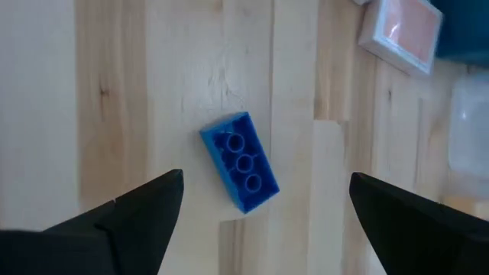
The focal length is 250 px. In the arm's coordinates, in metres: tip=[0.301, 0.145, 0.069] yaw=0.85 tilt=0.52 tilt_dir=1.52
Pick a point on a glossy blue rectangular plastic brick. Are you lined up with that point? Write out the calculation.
Glossy blue rectangular plastic brick: at (230, 137)
Spot straight below the gripper: (223, 163)
Gap right in the picture ≈ 0.005 m
Gap up in the picture ≈ 0.016 m
Picture right, in the arm's axes = (cos(yaw), sin(yaw)) = (cos(0.85), sin(0.85)) = (0.660, 0.751)
Picture up, in the arm's axes = (-sin(yaw), cos(yaw)) = (-0.751, 0.660)
Move = gap right · picture right + gap up · picture up = 0.005 · (0.660, 0.751) + 0.016 · (-0.751, 0.660) = (-0.009, 0.014) m
Goal = tip + move = (0.301, 0.145) + (-0.009, 0.014) = (0.292, 0.159) m
Distance to move = √((-0.009)² + 0.014²) = 0.017 m
Lined up (within 0.02 m)? 0.017 < 0.02, so yes
